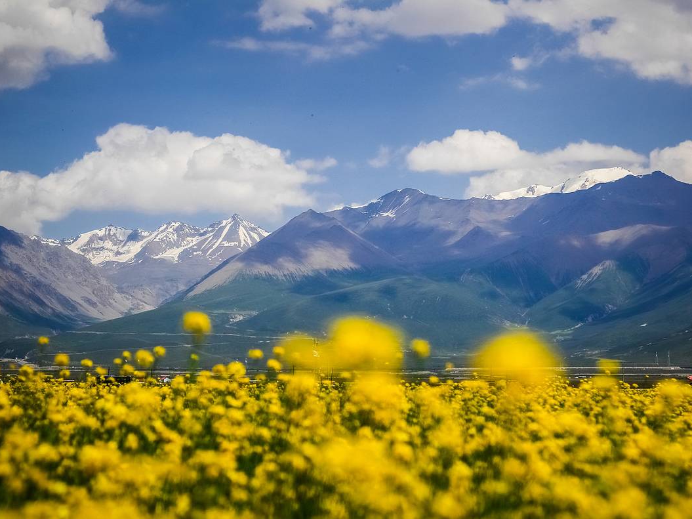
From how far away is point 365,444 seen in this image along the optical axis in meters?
9.95

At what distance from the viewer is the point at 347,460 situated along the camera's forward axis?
8350 millimetres

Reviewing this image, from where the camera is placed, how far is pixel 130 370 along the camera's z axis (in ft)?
63.1

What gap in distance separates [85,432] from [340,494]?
18.0 ft

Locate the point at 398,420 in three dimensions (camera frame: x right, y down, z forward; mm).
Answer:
(1151, 3534, 13551)

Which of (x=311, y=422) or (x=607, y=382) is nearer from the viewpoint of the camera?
(x=311, y=422)

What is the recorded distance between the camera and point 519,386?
2037cm

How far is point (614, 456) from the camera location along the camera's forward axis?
513 inches

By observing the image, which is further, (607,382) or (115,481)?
(607,382)

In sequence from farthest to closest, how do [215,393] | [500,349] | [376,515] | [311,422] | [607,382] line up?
[607,382], [500,349], [215,393], [311,422], [376,515]

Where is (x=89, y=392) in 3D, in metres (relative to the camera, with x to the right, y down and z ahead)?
(-7.28, 3.77, 17.54)

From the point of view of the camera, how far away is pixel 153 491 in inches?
324

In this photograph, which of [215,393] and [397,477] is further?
[215,393]

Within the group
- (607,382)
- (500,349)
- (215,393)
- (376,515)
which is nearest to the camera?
(376,515)

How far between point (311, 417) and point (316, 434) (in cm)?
84

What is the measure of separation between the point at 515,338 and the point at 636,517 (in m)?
17.1

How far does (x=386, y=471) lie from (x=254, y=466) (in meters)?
3.12

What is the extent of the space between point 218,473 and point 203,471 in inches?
21.4

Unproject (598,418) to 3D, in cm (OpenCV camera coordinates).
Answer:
(752, 474, 1840)

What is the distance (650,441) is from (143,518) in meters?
9.87

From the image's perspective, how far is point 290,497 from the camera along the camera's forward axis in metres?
8.85

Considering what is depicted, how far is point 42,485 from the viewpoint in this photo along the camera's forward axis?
8120 mm

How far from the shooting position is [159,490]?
8.38 metres
